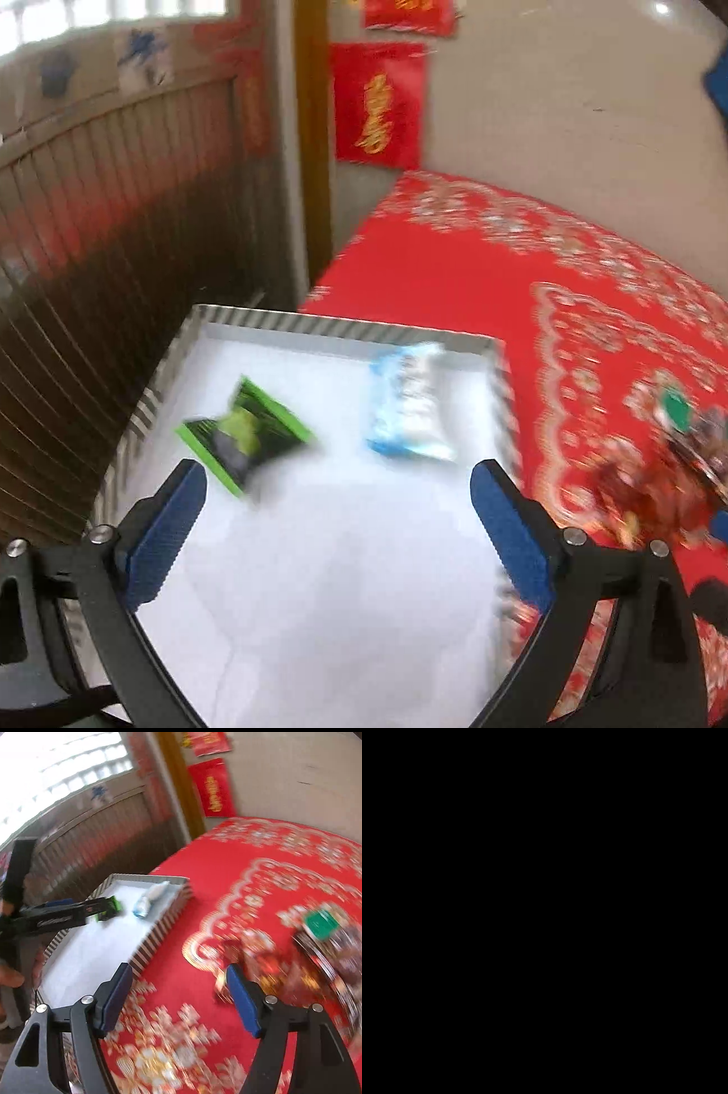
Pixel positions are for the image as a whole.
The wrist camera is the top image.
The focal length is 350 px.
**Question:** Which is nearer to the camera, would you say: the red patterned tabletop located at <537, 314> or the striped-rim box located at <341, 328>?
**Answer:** striped-rim box

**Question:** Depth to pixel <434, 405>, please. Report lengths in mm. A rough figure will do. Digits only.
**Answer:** 195

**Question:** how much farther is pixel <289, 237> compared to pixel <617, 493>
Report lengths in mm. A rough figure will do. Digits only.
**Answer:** 473

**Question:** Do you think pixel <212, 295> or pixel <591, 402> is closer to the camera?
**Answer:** pixel <591, 402>

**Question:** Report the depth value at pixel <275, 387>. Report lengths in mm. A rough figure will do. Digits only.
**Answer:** 234

